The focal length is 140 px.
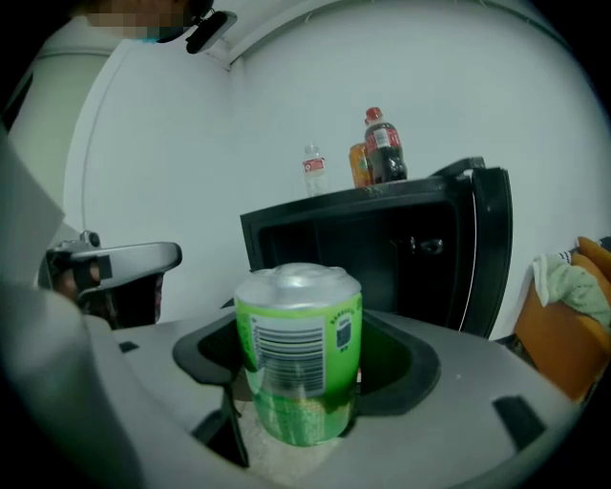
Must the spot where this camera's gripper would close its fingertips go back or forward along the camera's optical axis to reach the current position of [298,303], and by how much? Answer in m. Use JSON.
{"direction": "back", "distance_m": 0.060}

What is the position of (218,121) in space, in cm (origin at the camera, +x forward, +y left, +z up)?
(80.0, 63.9, 88.5)

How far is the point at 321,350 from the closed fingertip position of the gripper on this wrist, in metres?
0.058

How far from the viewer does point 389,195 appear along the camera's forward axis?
0.555 feet

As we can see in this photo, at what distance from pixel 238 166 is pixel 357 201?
111.1 cm

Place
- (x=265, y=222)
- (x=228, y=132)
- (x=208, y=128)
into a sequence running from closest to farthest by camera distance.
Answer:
(x=265, y=222) < (x=208, y=128) < (x=228, y=132)

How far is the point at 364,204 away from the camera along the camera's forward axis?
184 millimetres

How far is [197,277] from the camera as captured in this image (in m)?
0.673

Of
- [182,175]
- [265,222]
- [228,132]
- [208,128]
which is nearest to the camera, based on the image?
[265,222]

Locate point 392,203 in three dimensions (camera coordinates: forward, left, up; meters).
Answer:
(0.170, -0.119, 0.048)

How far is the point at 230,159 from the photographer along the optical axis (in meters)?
0.918

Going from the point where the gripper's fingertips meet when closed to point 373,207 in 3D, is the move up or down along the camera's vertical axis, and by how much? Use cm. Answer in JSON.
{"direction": "up", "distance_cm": 9.6}

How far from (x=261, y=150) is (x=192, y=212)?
610 mm

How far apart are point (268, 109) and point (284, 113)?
15.0 cm

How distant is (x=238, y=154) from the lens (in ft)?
3.188

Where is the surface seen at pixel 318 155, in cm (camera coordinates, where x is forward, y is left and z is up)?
(35.8, -4.1, 23.1)

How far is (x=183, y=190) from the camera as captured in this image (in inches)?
25.06

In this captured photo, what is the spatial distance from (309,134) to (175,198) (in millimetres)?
838

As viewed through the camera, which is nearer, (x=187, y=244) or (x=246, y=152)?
(x=187, y=244)

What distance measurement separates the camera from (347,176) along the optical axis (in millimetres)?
719

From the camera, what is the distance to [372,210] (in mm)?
183

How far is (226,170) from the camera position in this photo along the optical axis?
0.888m

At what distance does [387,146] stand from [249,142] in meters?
1.061

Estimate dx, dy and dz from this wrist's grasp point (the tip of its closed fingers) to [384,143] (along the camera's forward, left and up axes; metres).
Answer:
(0.086, -0.140, 0.211)

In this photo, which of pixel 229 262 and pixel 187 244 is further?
pixel 229 262

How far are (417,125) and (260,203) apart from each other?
1054 millimetres

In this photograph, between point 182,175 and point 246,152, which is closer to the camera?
point 182,175
